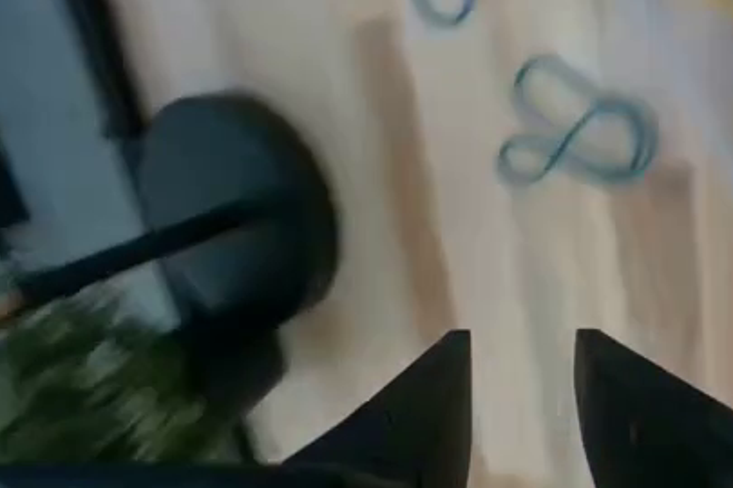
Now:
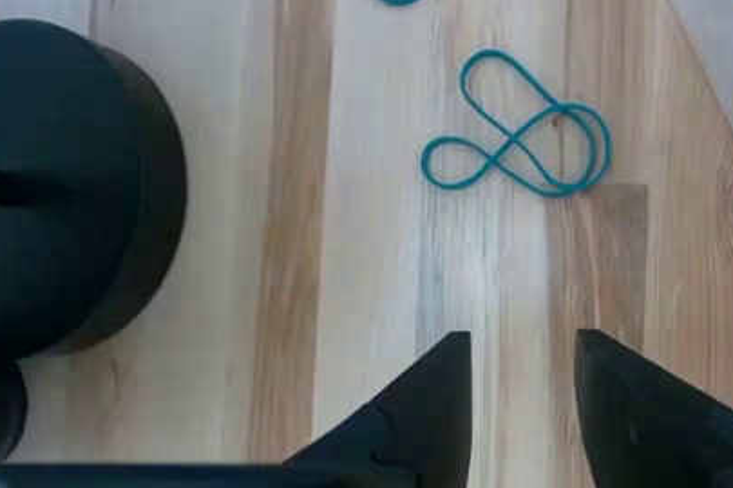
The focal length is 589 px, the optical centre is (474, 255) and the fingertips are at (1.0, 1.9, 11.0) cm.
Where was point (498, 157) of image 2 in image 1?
[560, 153]
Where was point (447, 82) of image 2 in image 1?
[506, 87]
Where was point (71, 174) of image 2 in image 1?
[259, 205]
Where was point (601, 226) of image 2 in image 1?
[654, 206]
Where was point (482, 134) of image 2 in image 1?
[542, 134]
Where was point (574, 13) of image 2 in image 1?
[603, 9]
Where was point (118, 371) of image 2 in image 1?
[332, 326]
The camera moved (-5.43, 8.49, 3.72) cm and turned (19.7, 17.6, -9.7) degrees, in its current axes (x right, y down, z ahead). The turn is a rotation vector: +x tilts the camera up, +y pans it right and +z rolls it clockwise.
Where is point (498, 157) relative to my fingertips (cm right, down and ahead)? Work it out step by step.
Same point in image 1: (560, 153)
Lens distortion: small
Without the rotation = (560, 153) rotated by (-19.7, -17.6, 9.7) degrees = (375, 359)
Parallax in y = 359 − 157 = 202 px
Pixels from centre = 359 − 255 = 104 px
Depth = (focal length × move down − pixels from centre × move ahead) / parallax = (589 × 8.49 − 104 × 3.72) / 202 = (5000.61 − 386.88) / 202 = 4613.73 / 202 = 22.8 cm
Right of the camera = (x − centre x) × depth / focal length = (498 − 474) × 22.8 / 589 = 0.9 cm
Down from the camera = (y − centre y) × depth / focal length = (157 − 255) × 22.8 / 589 = -3.8 cm
From the fingertips = (right, down, depth) − fingertips = (0.9, -3.8, 22.8) − (1.0, 1.9, 11.0) = (-0.1, -5.7, 11.8) cm
Would closing now pinch that exact spot? no
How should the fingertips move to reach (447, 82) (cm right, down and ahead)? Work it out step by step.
Same point in image 1: (506, 87)
Lens distortion: small
Without the rotation = (506, 87) rotated by (-19.7, -17.6, 9.7) degrees = (334, 285)
Parallax in y = 285 − 82 = 203 px
Pixels from centre = 285 − 255 = 30 px
Depth = (focal length × move down − pixels from centre × move ahead) / parallax = (589 × 8.49 − 30 × 3.72) / 203 = (5000.61 − 111.6) / 203 = 4889.01 / 203 = 24.1 cm
Right of the camera = (x − centre x) × depth / focal length = (447 − 474) × 24.1 / 589 = -1.1 cm
Down from the camera = (y − centre y) × depth / focal length = (82 − 255) × 24.1 / 589 = -7.1 cm
From the fingertips = (right, down, depth) − fingertips = (-1.1, -7.1, 24.1) − (1.0, 1.9, 11.0) = (-2.1, -9.0, 13.1) cm
Would closing now pinch that exact spot? no
